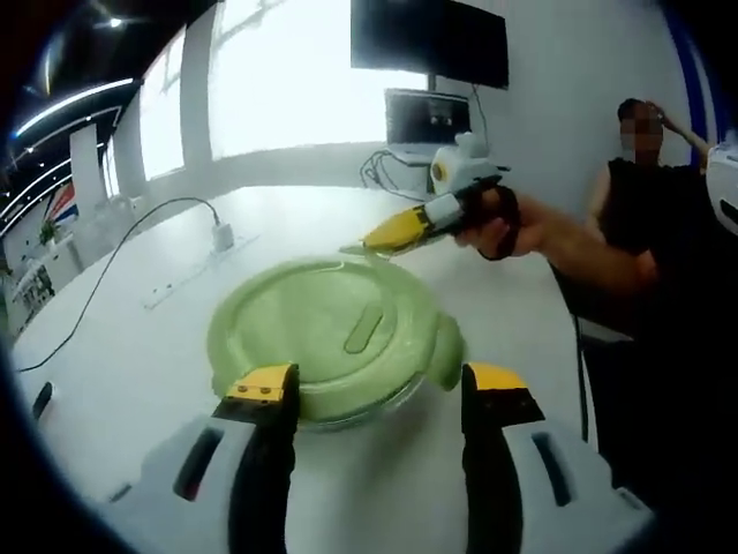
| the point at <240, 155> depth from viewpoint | 155.8 cm |
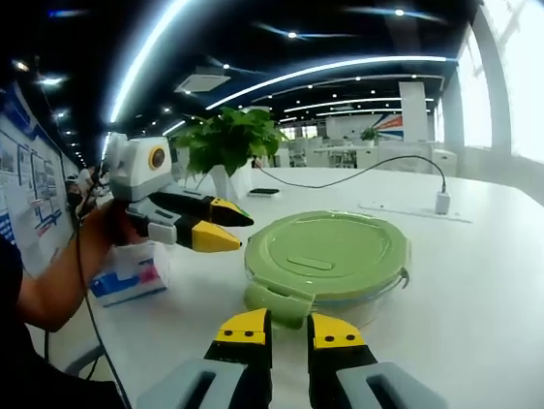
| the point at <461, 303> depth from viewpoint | 13.4 cm |
